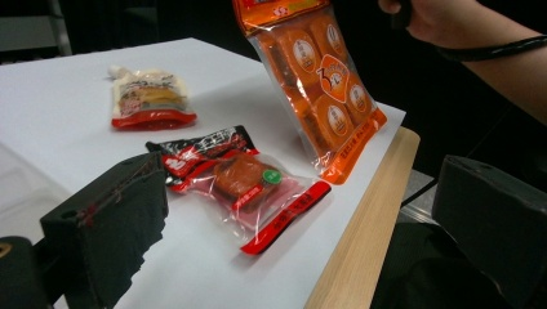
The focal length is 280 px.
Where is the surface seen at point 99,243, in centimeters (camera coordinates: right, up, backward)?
(-3.9, -2.0, -6.3)

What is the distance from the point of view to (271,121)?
38.6cm

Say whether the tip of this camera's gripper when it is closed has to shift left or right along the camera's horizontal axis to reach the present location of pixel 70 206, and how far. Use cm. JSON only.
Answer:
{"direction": "left", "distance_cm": 5.4}

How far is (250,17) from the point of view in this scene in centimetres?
27.8

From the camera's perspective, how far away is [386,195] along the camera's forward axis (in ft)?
1.06

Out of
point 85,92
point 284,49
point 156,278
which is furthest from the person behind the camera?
point 85,92

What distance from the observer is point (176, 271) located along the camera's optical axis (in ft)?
0.61

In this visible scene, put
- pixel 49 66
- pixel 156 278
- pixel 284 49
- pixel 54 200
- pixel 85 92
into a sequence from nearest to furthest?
1. pixel 156 278
2. pixel 54 200
3. pixel 284 49
4. pixel 85 92
5. pixel 49 66

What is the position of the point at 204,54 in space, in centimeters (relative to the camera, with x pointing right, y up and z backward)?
(-14.2, 20.7, -57.5)

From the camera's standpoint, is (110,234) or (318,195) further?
(318,195)

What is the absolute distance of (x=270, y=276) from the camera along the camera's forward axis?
0.641ft

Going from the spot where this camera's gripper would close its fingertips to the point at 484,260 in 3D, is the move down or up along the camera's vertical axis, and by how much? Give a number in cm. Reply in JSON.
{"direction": "down", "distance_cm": 2.0}

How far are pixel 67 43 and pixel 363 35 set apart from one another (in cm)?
153.4

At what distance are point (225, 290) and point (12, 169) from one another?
0.21m

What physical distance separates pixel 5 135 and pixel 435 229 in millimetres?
460

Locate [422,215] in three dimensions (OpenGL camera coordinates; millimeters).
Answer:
(642, -262, -1204)

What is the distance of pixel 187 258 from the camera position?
196 mm

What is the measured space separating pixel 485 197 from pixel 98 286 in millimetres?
97

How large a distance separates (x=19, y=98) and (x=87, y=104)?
0.236 feet

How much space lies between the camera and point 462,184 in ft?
0.26

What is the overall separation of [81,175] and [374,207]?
0.936 feet

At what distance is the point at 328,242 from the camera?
0.749 feet

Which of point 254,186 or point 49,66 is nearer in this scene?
point 254,186

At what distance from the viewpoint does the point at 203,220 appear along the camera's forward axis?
225 millimetres

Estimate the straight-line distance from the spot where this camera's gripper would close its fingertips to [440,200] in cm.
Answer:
5.1

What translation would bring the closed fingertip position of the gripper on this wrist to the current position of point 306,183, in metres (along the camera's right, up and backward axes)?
(0.021, -0.019, -0.149)

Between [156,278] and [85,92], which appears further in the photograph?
[85,92]
